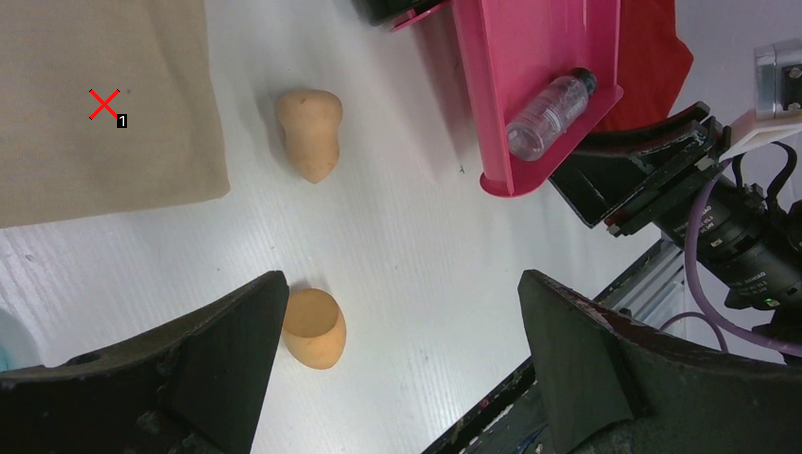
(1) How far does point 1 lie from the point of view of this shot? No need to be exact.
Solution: Point 1 is at a depth of 19cm.
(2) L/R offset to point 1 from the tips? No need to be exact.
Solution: The left-right offset of point 1 with respect to the end effector is 14cm left.
